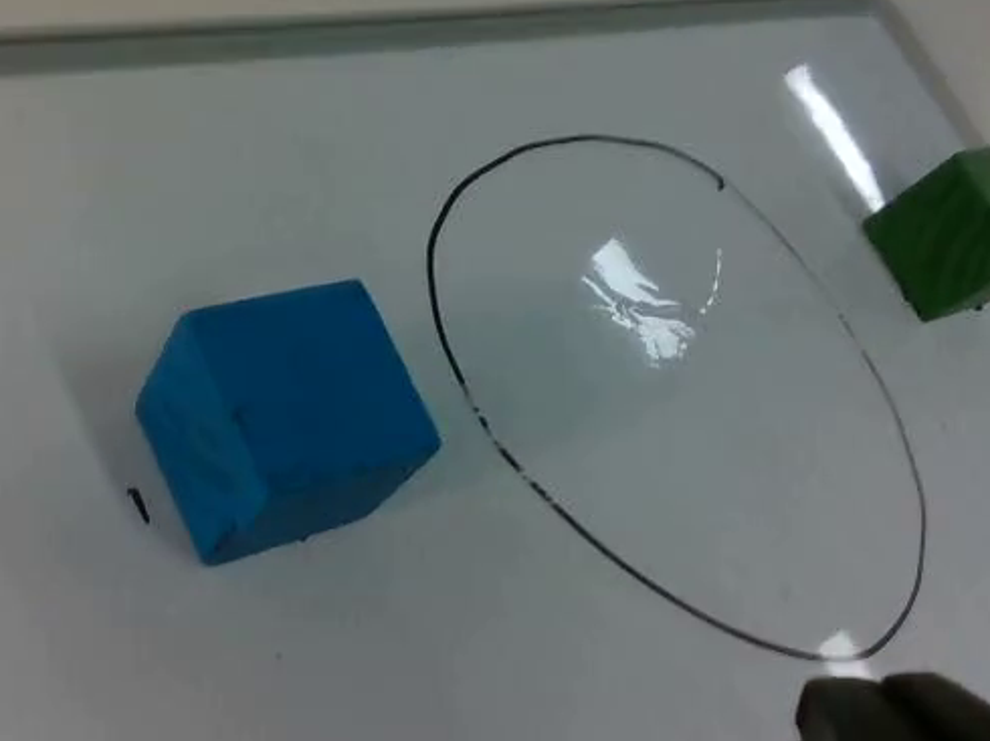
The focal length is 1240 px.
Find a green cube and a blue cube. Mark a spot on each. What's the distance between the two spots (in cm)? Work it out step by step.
Green cube: pixel (956, 225), depth ≈ 48.1 cm
Blue cube: pixel (287, 412), depth ≈ 28.1 cm
Offset across the image ≈ 25.2 cm
Depth offset = 48.1 - 28.1 = 20.0 cm
Distance = √(offset across the image² + depth offset²) = √(25.2² + 20.0²) = 32.2 cm
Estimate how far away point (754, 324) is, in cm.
45.3
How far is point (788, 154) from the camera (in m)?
0.51
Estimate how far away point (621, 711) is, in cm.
35.0
